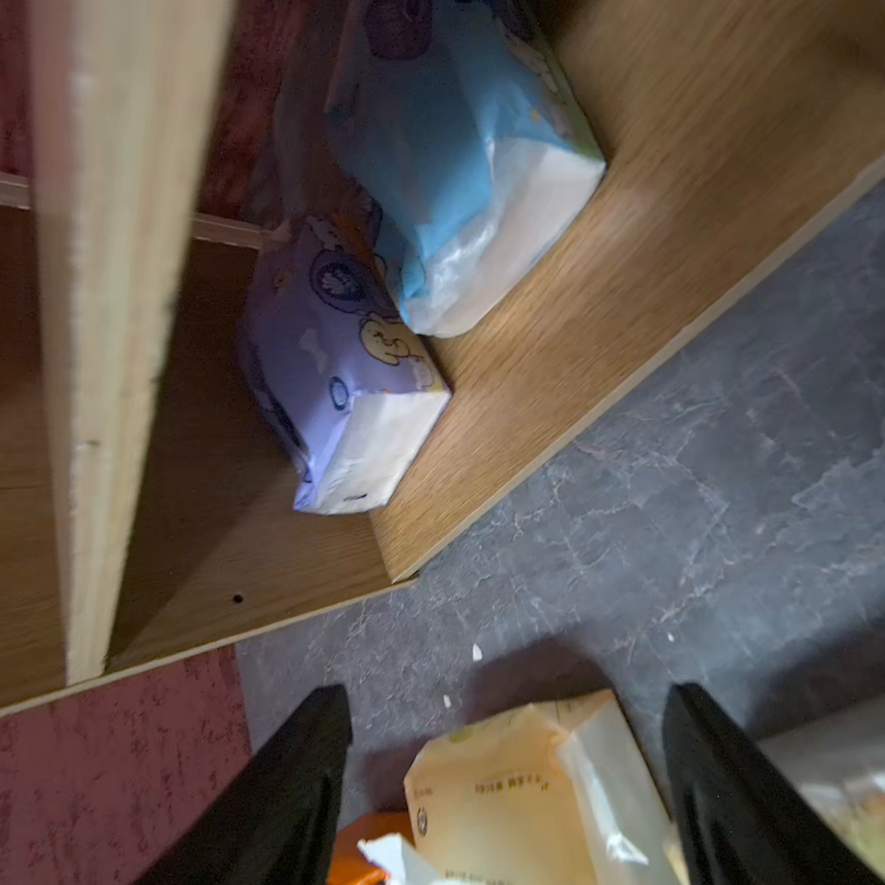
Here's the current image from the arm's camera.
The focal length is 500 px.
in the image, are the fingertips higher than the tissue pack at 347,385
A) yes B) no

B) no

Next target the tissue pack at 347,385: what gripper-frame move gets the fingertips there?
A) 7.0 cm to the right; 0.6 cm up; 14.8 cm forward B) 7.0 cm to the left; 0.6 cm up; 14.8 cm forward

B) 7.0 cm to the left; 0.6 cm up; 14.8 cm forward

